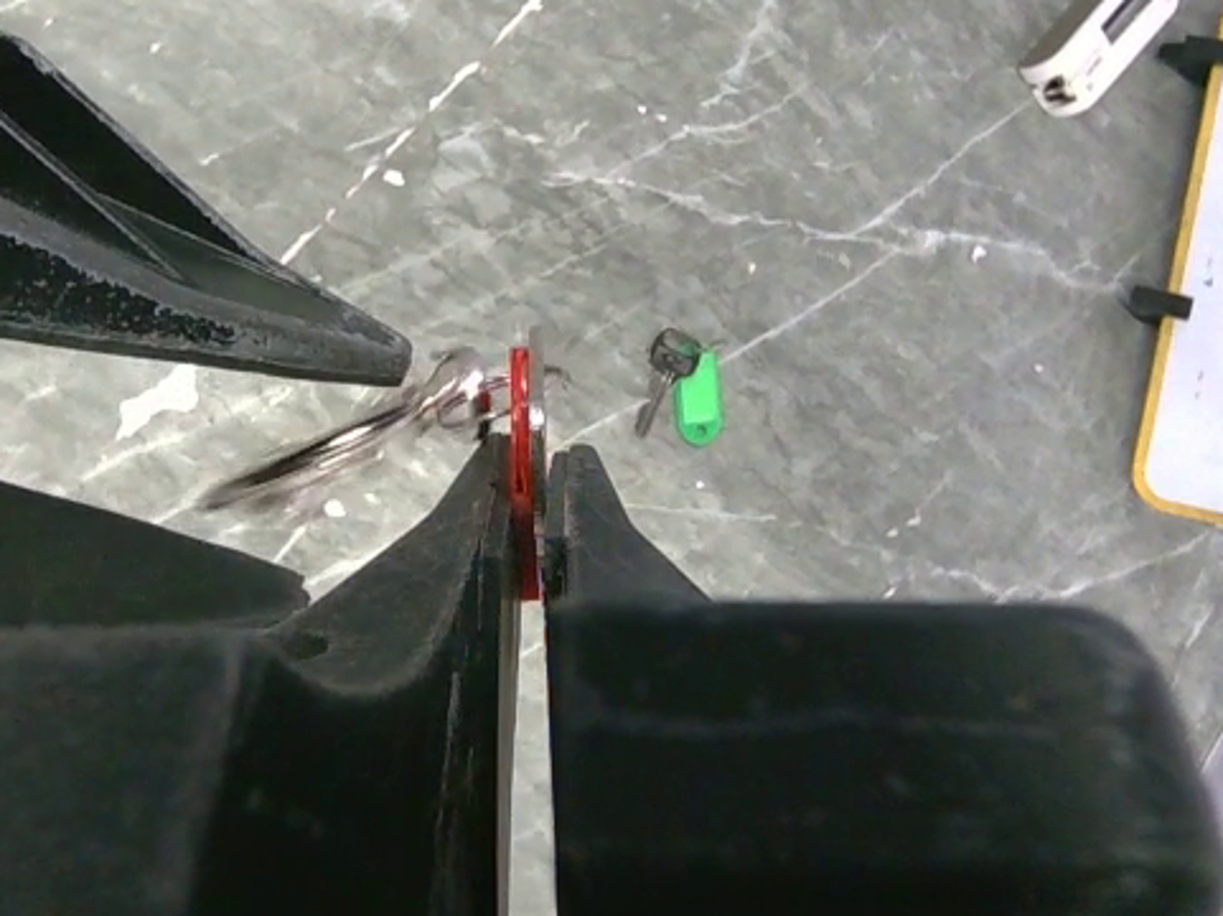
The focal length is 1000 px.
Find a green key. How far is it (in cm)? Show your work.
Position in the image: (697, 398)
Endpoints: (699, 365), (699, 444)
Span in pixels = 444 - 365 = 79 px
Real span ~ 3.8 cm
Depth = focal length * real span / span in pixels = 1000 * 3.8 / 79 = 48.1 cm
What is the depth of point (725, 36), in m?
0.48
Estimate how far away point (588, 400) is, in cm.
46.0
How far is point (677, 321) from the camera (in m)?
0.48
